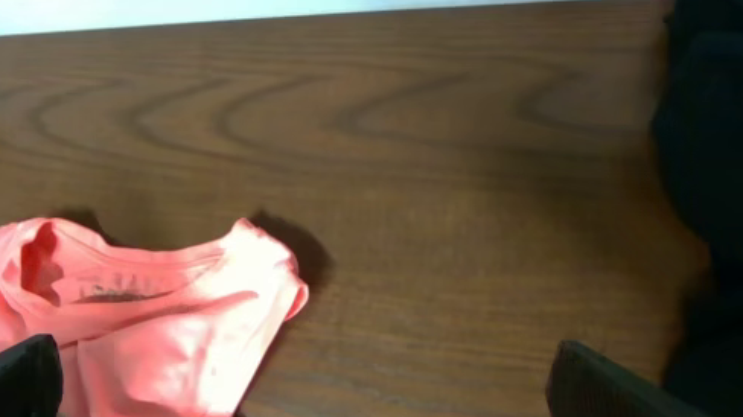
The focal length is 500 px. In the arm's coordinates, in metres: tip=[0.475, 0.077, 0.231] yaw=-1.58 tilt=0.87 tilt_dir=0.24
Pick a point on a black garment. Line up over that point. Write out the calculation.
Black garment: at (736, 154)
Going straight down, the gripper lands at: (413, 400)
Offset right in the picture ≈ 0.191 m
Offset up in the picture ≈ 0.127 m
Picture right, in the arm's axes = (cos(yaw), sin(yaw)) = (cos(-1.58), sin(-1.58)) = (-0.009, -1.000)
Picture up, in the arm's axes = (-sin(yaw), cos(yaw)) = (1.000, -0.009)
Move = offset right × picture right + offset up × picture up = 0.191 × (-0.009, -1.000) + 0.127 × (1.000, -0.009) = (0.125, -0.192) m
Target = tip + move = (0.475, 0.077) + (0.125, -0.192) = (0.600, -0.115) m
Distance to move = √(0.125² + (-0.192)²) = 0.229 m
Lined up to begin with (within 0.02 m)? 0.229 ≥ 0.02, so no
